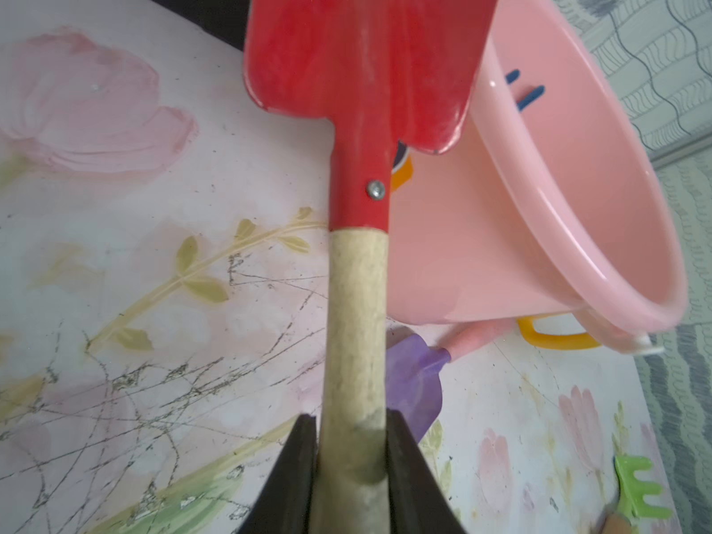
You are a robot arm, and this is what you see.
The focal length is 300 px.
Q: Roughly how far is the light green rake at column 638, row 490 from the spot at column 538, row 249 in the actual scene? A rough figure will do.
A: 52 cm.
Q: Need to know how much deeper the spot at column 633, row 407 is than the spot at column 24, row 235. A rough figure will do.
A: 36 cm.
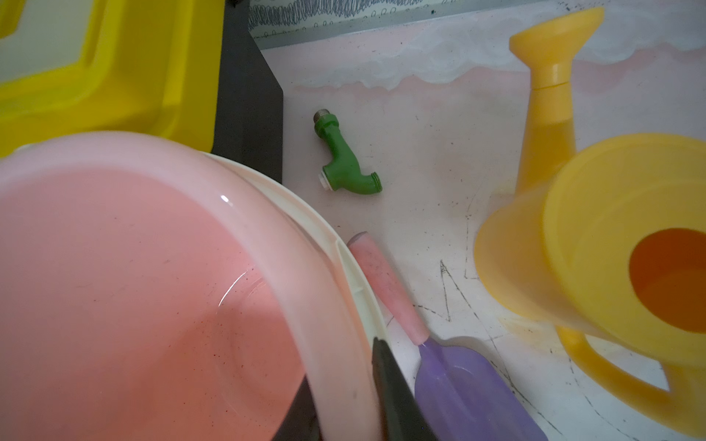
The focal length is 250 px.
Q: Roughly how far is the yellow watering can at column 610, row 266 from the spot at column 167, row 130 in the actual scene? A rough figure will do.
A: 22 cm.
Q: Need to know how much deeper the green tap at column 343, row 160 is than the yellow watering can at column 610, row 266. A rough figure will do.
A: 14 cm.
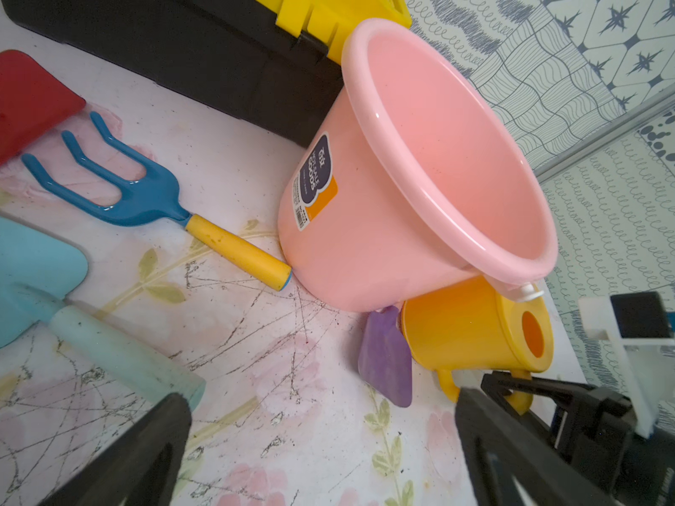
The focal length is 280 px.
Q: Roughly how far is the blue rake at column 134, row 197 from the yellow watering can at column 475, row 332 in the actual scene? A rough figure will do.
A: 33 cm.
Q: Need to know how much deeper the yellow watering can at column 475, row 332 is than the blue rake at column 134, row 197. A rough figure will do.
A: 5 cm.
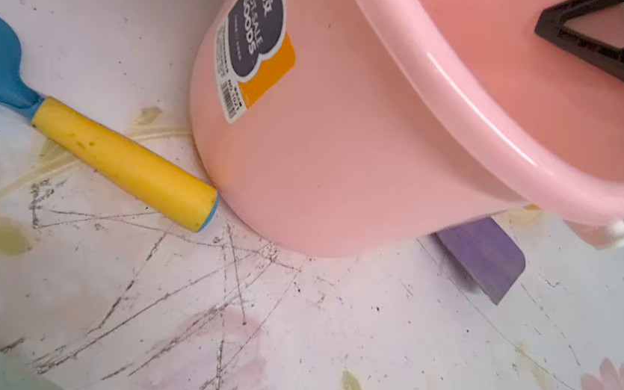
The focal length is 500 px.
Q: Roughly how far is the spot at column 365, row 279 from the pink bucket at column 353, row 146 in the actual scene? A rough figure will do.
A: 16 cm.
